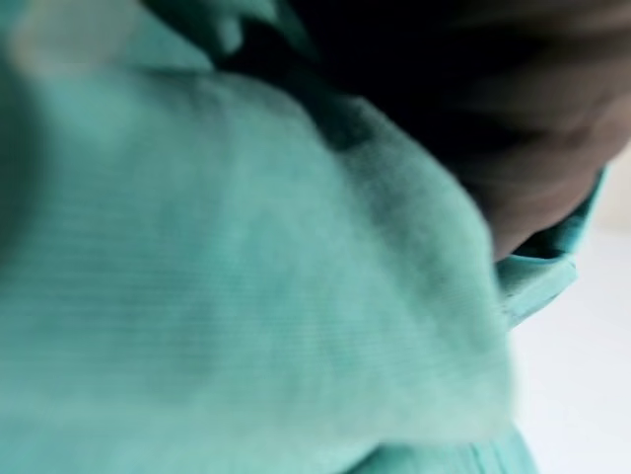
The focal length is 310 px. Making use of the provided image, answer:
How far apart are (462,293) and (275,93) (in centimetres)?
5.4

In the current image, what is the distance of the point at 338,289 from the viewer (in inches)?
2.09

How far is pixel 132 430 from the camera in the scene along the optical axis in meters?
0.041

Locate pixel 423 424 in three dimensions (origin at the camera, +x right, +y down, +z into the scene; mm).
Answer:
(19, 33, 59)

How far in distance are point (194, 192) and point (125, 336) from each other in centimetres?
2.1

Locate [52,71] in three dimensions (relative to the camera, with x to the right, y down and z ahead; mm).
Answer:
(-37, -25, 42)

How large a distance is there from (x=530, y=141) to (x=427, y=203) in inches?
1.25

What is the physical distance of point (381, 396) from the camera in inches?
2.04

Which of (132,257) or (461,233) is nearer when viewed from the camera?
(132,257)

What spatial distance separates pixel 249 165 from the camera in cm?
5.0

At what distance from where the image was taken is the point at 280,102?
0.060 m

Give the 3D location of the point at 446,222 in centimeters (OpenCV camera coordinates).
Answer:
(2.5, -0.6, 6.3)

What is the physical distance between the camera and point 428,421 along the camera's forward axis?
6.0 cm

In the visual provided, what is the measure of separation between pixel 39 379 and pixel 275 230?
35mm

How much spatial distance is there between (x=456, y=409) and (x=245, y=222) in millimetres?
54

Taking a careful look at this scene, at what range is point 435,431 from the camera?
62mm

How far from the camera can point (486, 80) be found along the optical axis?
62 mm

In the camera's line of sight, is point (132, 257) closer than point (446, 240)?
Yes

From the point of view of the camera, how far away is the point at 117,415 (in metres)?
0.040

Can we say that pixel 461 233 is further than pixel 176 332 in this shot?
Yes
